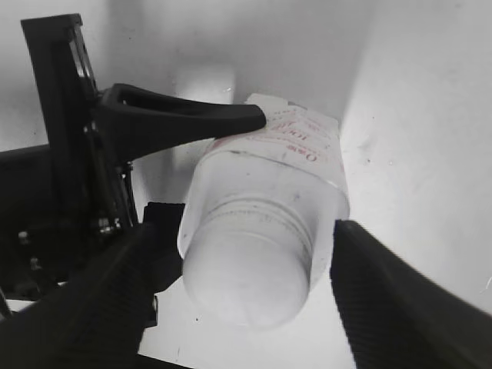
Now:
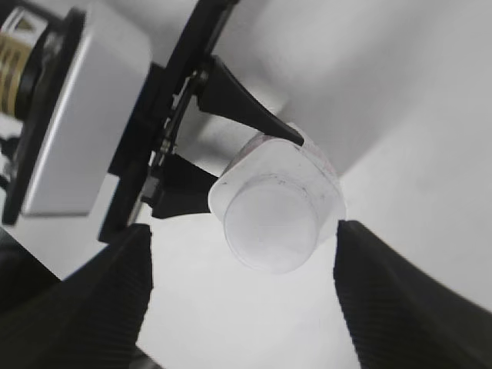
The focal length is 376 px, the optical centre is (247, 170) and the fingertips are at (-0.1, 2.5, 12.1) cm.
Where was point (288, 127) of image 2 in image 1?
[241, 111]
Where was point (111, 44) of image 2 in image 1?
out of view
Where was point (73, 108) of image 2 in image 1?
out of view
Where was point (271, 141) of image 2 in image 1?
[203, 160]
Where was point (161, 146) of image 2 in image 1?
[100, 228]
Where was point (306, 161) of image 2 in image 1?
[254, 161]
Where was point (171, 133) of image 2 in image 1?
[103, 209]
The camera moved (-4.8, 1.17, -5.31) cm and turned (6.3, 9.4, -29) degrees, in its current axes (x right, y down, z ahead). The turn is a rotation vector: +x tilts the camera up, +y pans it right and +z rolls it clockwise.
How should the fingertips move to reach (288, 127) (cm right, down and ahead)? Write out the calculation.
In image 1: (241, 111)
Lens distortion: small
With the camera's turn undone = (241, 111) rotated by (-6.3, -9.4, 29) degrees = (201, 140)
Disparity in x = 201 − 288 = -87 px
Pixels from centre = 201 − 247 = -46 px
Depth = (focal length × move right − pixels from centre × move ahead) ÷ disparity = (376 × (-4.8) − (-46) × (-5.31)) ÷ (-87) = (-1804.8 − 244.26) ÷ (-87) = -2049.06 ÷ (-87) = 23.6 cm
Right of the camera = (x − centre x) × depth ÷ focal length = (288 − 247) × 23.6 ÷ 376 = 2.6 cm
Down from the camera = (y − centre y) × depth ÷ focal length = (127 − 170) × 23.6 ÷ 376 = -2.7 cm
Offset = (right, down, depth) − fingertips = (2.6, -2.7, 23.6) − (-0.1, 2.5, 12.1) = (2.7, -5.2, 11.5) cm
Between the fingers? no
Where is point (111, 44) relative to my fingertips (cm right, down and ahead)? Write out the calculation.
In image 1: out of view, so can't triangulate
Depth by eye ≈ 11.4 cm
Right of the camera = (x − centre x) × depth ÷ focal length = (111 − 247) × 11.4 ÷ 376 = -4.1 cm
Down from the camera = (y − centre y) × depth ÷ focal length = (44 − 170) × 11.4 ÷ 376 = -3.8 cm
Offset = (right, down, depth) − fingertips = (-4.1, -3.8, 11.4) − (-0.1, 2.5, 12.1) = (-4.0, -6.3, -0.7) cm
Between the fingers? no
